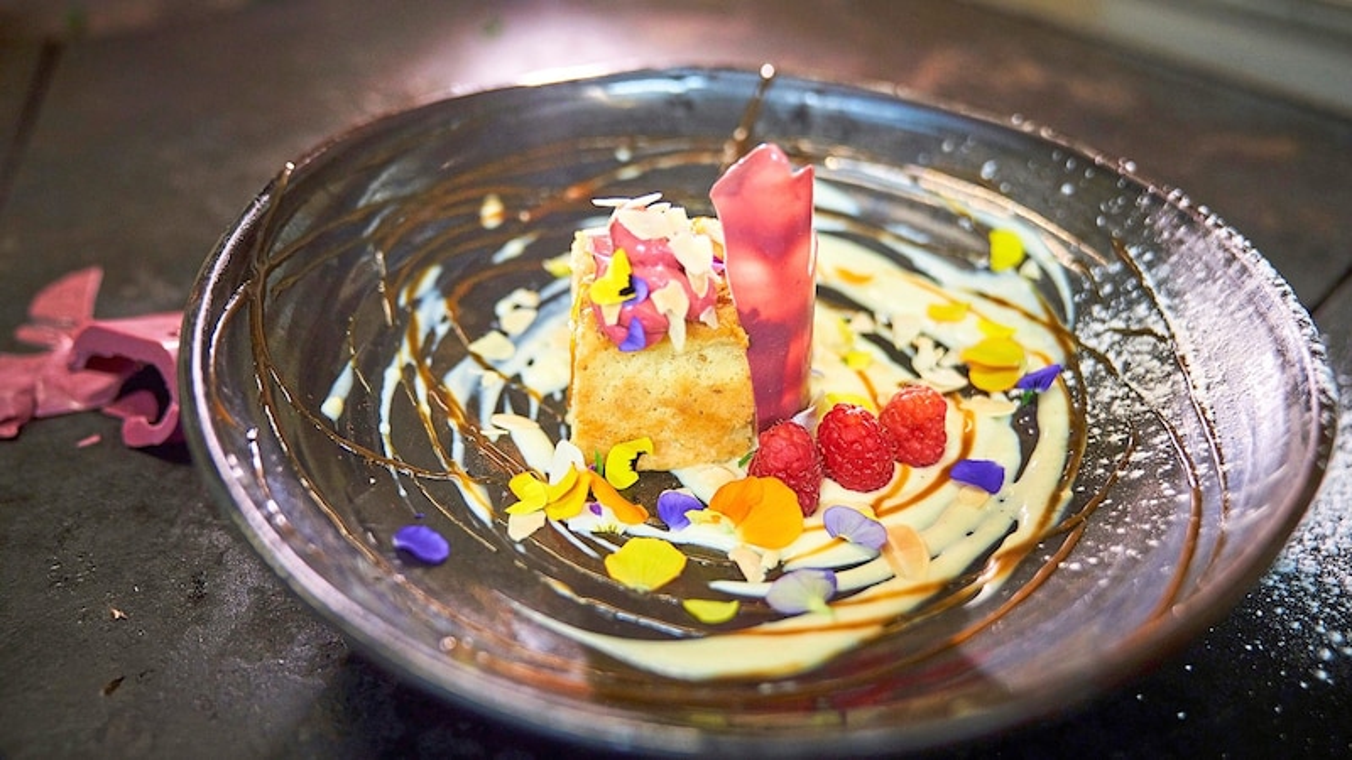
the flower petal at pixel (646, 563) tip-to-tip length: 2.0 centimeters
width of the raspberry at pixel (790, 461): 1.6 centimeters
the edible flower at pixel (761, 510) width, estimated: 1.8 centimeters
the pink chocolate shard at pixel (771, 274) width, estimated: 2.3 centimeters
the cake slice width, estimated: 4.5 centimeters
